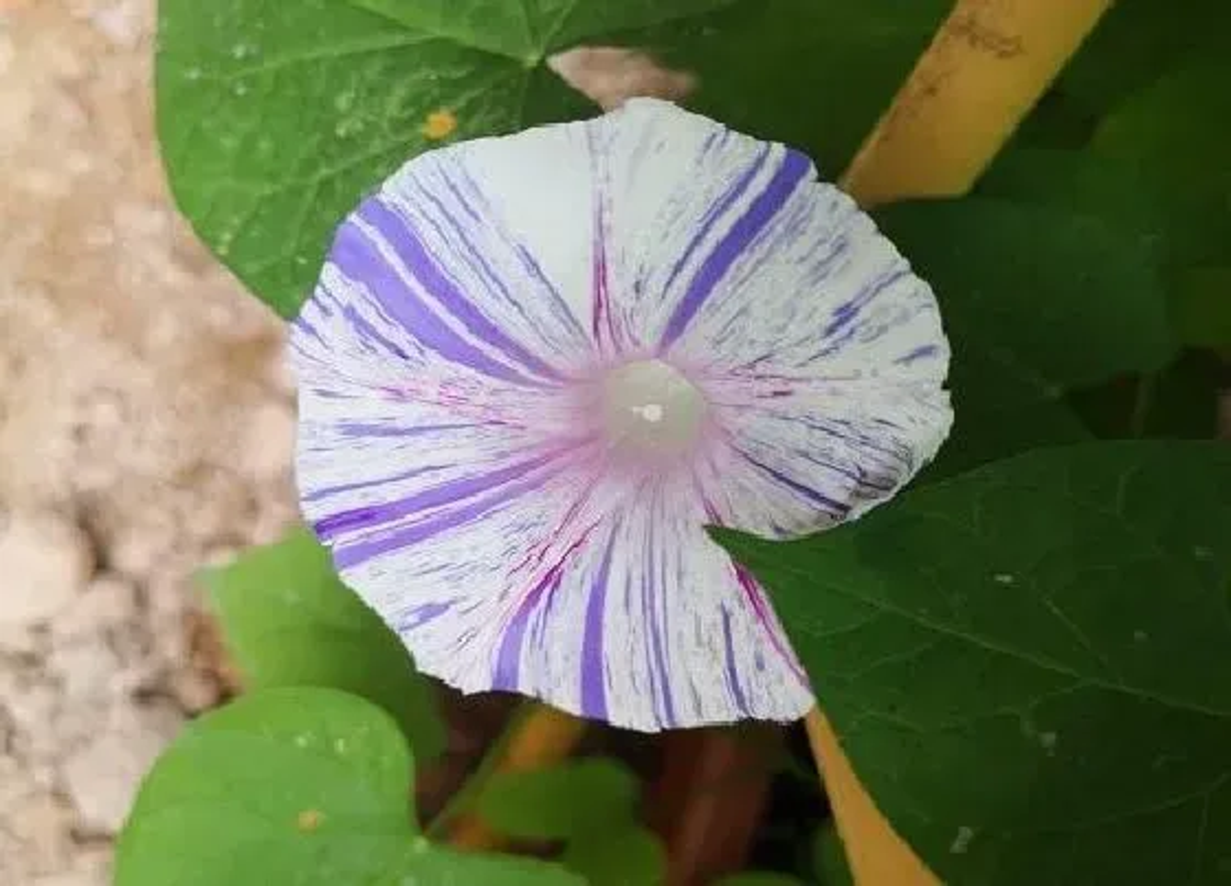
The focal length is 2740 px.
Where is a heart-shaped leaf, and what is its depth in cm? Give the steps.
Location: (317, 634)
Opposite edges: (220, 568), (442, 728)
Apparent size = √((442 − 220)² + (728 − 568)²) = 274 px
True size ≈ 3.2 cm
Depth = focal length × true size / apparent size = 2740 × 3.2 / 274 = 32.0 cm
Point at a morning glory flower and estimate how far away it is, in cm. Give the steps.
Location: (603, 403)
Opposite edges: (333, 555), (893, 251)
Apparent size = √((893 − 333)² + (555 − 251)²) = 637 px
True size ≈ 5.8 cm
Depth = focal length × true size / apparent size = 2740 × 5.8 / 637 = 24.9 cm
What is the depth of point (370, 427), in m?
0.252
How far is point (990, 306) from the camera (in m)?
0.274
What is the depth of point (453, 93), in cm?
28.1
